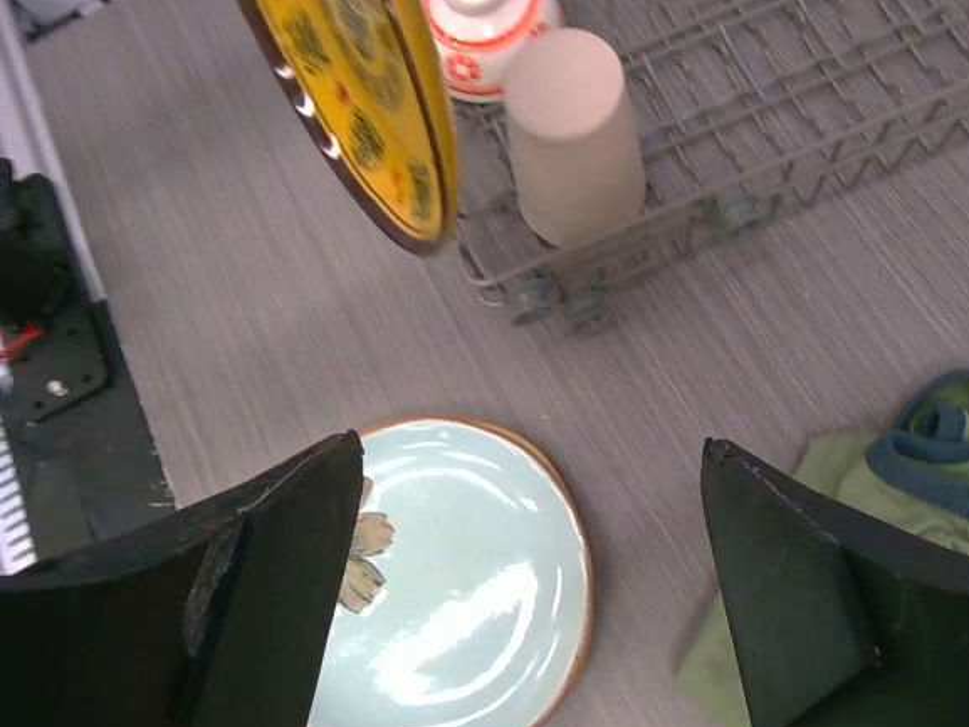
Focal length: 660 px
In this photo, with respect to the beige cup, does the yellow plate at (345, 39) appear left or right? -> left
Would going 9 cm forward leave the gripper's fingertips short of the beige cup? (yes/no) -> yes
